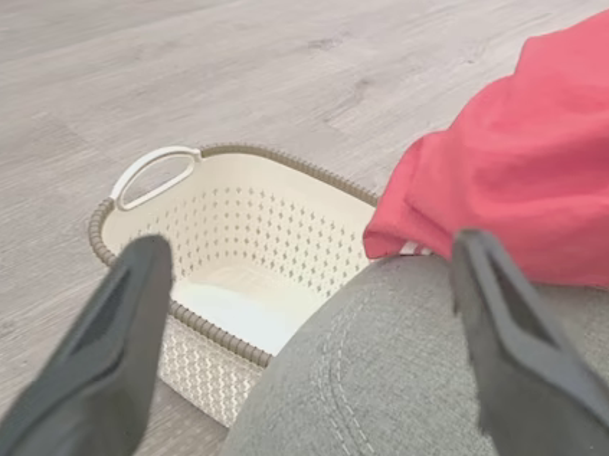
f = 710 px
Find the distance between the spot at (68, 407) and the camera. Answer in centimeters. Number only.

7.6

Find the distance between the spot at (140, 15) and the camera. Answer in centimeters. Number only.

137.6

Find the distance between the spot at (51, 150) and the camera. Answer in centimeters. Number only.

97.8

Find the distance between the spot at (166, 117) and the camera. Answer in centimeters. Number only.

107.6

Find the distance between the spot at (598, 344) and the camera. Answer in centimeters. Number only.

26.6

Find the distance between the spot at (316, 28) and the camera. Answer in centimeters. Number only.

140.4

